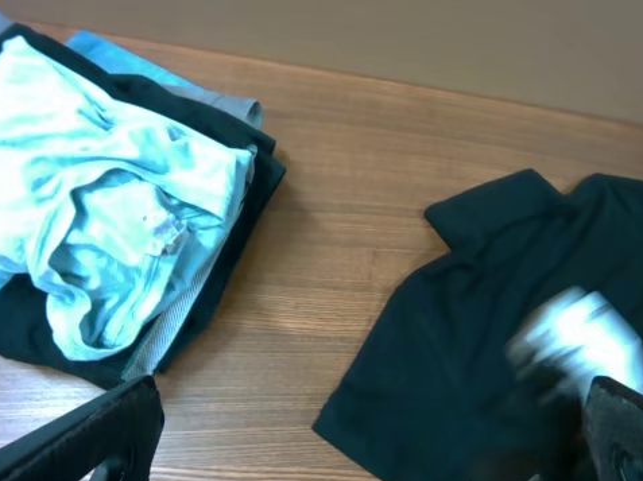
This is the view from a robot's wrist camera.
Keeping the black fabric near [427, 410] where it is, which way must the cloth near [96, 190] be moved to reach it, right or left?
right

Which way in the image, up or down, should the robot move the black fabric near [427, 410] to put it at the cloth near [96, 190]?
up

Would moving the gripper ahead by 400 millimetres leave its fingertips short of the black fabric near [427, 410]?
No

